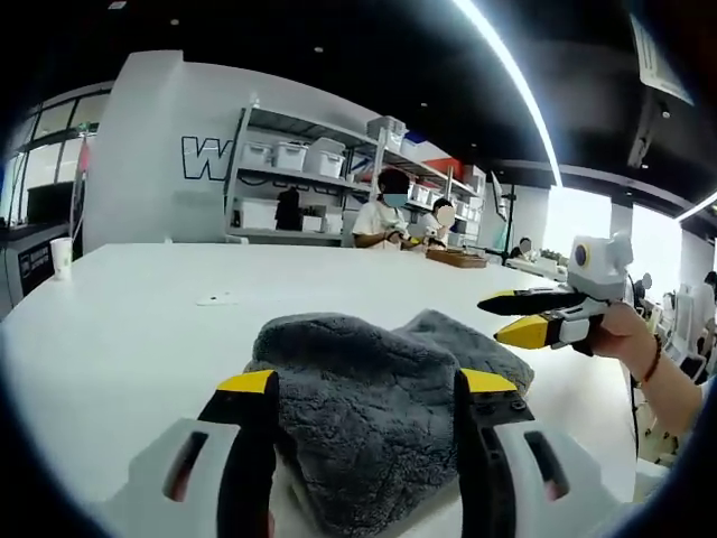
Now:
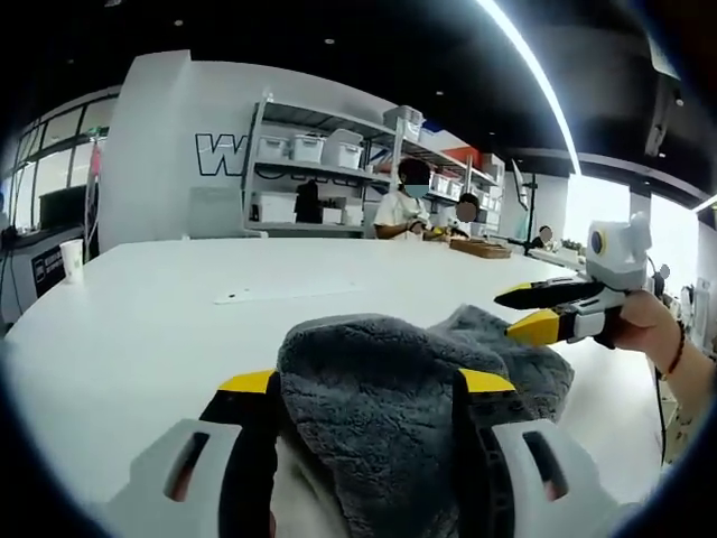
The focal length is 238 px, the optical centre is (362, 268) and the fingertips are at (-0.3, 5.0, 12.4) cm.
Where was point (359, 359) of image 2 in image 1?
[322, 350]
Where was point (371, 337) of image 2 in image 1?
[332, 332]
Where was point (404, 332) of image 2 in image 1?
[361, 329]
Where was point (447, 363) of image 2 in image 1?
[400, 358]
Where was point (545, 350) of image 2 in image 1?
[502, 351]
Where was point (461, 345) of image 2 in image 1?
[416, 344]
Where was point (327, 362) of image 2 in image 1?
[295, 353]
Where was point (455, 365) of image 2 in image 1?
[408, 360]
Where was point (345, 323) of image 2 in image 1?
[310, 319]
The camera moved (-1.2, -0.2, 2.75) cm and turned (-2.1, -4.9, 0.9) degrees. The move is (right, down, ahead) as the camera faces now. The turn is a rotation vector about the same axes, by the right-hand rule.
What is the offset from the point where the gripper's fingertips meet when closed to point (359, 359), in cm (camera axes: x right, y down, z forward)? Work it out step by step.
Match in image 1: (322, 350)
Lens distortion: small
Without the rotation = (322, 350) rotated by (2.1, 4.9, -0.9) degrees = (344, 340)
Parallax in y = 340 - 359 = -19 px
Pixels from centre = 340 - 268 = 72 px
Depth = (focal length * move down - pixels from centre * move ahead) / parallax = (238 * (-0.2) - 72 * 2.75) / (-19) = (-47.6 - 198) / (-19) = -245.6 / (-19) = 12.9 cm
Right of the camera ≈ -0.2 cm
Down from the camera ≈ 5.2 cm
From the fingertips = (right, down, depth) - fingertips = (-0.2, 5.2, 12.9) - (-0.3, 5.0, 12.4) = (0.1, 0.2, 0.5) cm
If I closed now, would that point be between the fingertips? yes
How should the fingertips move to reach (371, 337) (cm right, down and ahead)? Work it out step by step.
Match in image 1: (332, 332)
Lens distortion: too large to triangulate
Estimated depth ≈ 13.8 cm
Right of the camera = (x - centre x) * depth / focal length = (371 - 362) * 13.8 / 238 = 0.5 cm
Down from the camera = (y - centre y) * depth / focal length = (337 - 268) * 13.8 / 238 = 4.0 cm
From the fingertips = (right, down, depth) - fingertips = (0.5, 4.0, 13.8) - (-0.3, 5.0, 12.4) = (0.8, -1.0, 1.4) cm
If I closed now, would that point be between the fingertips? maybe
